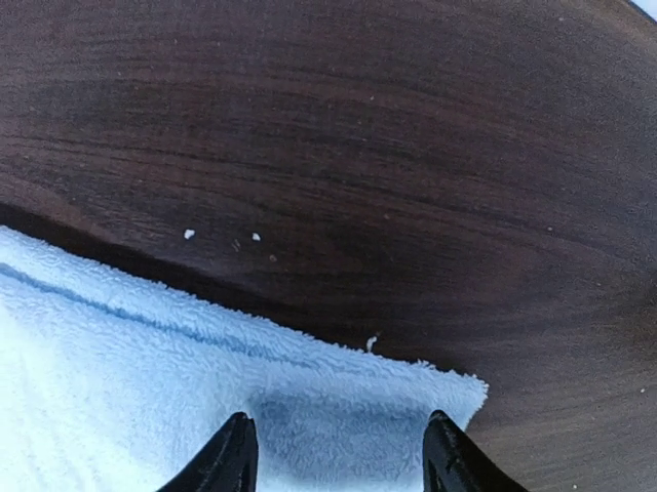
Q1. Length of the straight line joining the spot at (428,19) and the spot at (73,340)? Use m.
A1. It comes to 0.166 metres.

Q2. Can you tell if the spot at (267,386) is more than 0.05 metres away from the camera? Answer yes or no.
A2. yes

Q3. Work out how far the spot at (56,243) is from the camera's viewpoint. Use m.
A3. It's about 0.099 metres away.

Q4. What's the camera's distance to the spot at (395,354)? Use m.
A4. Around 0.107 metres.

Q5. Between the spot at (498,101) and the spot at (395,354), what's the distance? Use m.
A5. About 0.093 metres, straight-line.

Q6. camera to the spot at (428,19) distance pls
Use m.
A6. The spot at (428,19) sits about 0.103 metres away.

